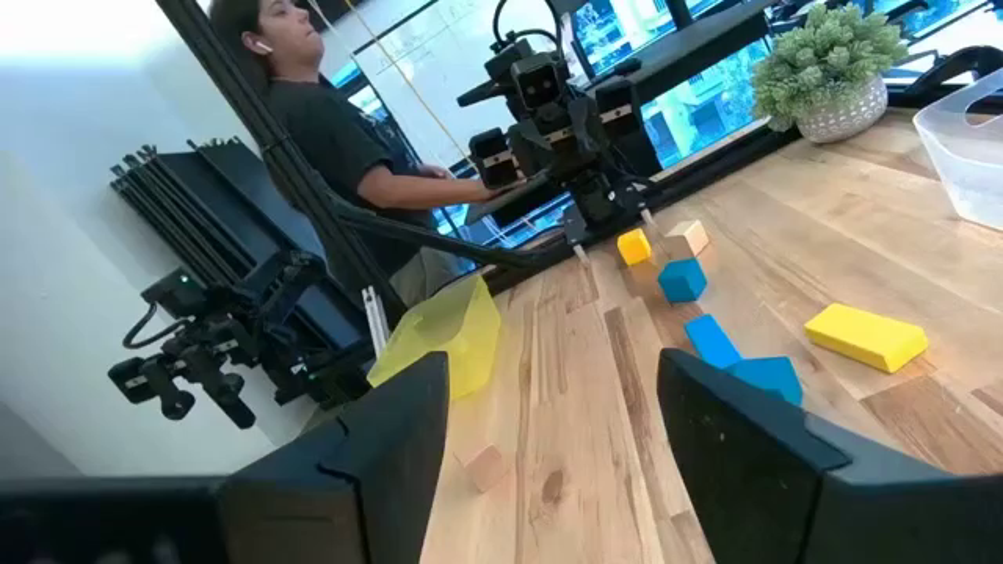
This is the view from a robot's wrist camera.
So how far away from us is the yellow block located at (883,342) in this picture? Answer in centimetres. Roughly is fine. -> 30 centimetres
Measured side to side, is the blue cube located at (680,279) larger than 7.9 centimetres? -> no
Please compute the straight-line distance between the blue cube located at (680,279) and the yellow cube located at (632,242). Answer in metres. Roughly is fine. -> 0.15 metres
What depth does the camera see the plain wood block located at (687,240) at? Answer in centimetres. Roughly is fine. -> 55 centimetres
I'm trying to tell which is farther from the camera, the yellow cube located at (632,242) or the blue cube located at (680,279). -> the yellow cube
